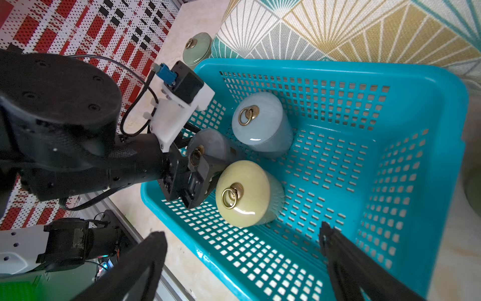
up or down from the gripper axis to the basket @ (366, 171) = Down.
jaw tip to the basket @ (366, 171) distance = 230 mm.
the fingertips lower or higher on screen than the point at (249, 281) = Higher.
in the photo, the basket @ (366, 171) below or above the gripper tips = Above.
